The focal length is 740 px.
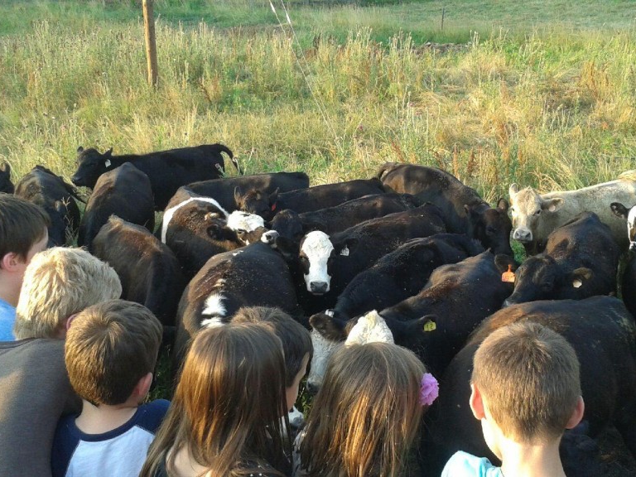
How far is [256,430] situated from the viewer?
2.82 metres

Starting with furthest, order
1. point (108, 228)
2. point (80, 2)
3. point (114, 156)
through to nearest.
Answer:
point (80, 2) > point (114, 156) > point (108, 228)

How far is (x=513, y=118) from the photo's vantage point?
421 inches

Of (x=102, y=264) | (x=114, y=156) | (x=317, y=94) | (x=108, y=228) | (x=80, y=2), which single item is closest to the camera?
(x=102, y=264)

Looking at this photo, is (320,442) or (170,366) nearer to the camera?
(320,442)

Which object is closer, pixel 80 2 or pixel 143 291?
pixel 143 291

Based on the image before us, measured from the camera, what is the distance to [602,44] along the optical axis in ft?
48.1

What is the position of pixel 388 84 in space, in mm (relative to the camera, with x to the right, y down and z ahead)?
(1257, -2741, 13090)

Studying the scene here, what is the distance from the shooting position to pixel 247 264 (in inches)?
230

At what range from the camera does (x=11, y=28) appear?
20733mm

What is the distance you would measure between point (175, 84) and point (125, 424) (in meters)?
10.5

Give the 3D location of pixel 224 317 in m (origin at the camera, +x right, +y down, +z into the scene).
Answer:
(-0.64, 0.55, 5.12)

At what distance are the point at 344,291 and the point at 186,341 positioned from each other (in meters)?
1.36

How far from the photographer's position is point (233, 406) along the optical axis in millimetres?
2735

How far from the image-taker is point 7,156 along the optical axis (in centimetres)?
1079

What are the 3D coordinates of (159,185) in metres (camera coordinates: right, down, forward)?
(-1.96, -0.65, 9.17)

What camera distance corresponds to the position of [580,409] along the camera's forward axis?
105 inches

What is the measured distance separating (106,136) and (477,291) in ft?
24.7

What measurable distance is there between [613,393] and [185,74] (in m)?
10.2

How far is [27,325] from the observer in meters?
3.35

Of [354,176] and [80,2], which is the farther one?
[80,2]

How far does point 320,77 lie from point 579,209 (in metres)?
6.36

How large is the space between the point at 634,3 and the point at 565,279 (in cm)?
2709
